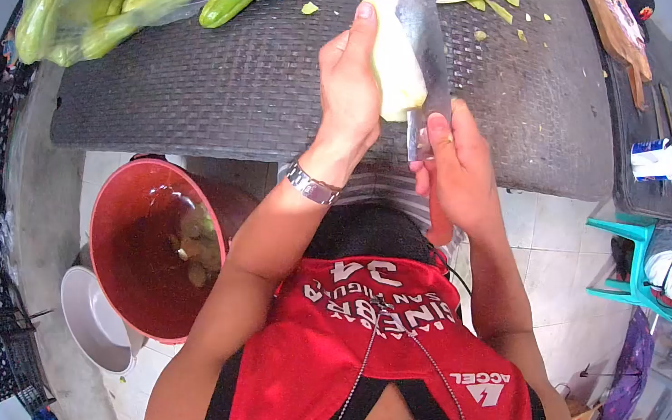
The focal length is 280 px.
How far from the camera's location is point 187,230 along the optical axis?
0.804 m

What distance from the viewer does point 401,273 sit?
0.426 meters

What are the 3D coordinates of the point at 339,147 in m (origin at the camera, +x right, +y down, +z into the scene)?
(0.003, -0.055, 0.245)

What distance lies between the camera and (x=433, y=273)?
0.448 meters

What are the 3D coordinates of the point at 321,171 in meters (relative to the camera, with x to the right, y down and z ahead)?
(-0.014, -0.037, 0.265)

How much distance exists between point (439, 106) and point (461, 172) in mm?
67

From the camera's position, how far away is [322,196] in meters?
0.281

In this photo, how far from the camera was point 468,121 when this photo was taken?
23.6 centimetres

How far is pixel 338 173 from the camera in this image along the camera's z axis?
0.896 feet

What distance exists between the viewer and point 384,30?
208mm

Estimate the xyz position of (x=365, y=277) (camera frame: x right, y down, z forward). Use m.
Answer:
(0.041, 0.095, 0.388)

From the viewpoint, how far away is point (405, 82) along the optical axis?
0.758 ft

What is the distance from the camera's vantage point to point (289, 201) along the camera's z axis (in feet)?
0.945

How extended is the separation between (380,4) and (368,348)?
0.293m

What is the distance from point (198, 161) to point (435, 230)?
0.997 metres
